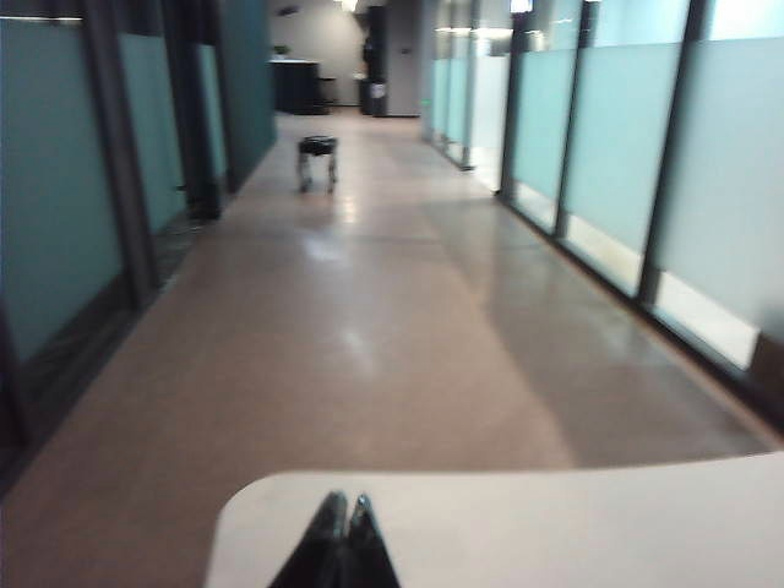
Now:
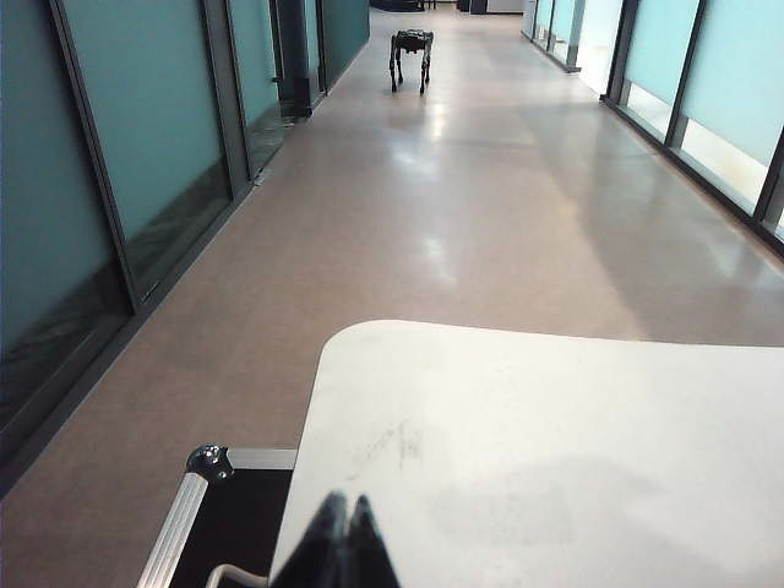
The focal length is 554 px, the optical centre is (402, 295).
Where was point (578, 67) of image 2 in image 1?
[472, 167]
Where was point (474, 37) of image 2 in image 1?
[377, 139]
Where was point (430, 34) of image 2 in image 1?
[334, 140]
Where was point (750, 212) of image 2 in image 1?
[630, 295]
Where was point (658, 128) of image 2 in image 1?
[545, 221]
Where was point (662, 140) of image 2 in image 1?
[549, 232]
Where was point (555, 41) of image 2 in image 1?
[450, 142]
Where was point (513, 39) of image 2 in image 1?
[413, 141]
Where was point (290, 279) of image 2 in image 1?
[201, 390]
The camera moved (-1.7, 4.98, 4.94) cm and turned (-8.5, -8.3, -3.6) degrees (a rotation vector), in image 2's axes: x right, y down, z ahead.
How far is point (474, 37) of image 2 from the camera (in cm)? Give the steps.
Same point in image 1: (377, 139)
Lens distortion: small
Without the rotation = (377, 139) rotated by (8.5, 8.3, 3.6) degrees = (472, 46)
Parallax in y = 46 - 37 = 9 px, too small to triangulate
Estimated depth ≈ 566.4 cm
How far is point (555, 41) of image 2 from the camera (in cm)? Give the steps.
Same point in image 1: (450, 142)
Lens distortion: small
Without the rotation = (450, 142) rotated by (8.5, 8.3, 3.6) degrees = (551, 50)
Parallax in y = 50 - 41 = 9 px, too small to triangulate
Estimated depth ≈ 493.4 cm
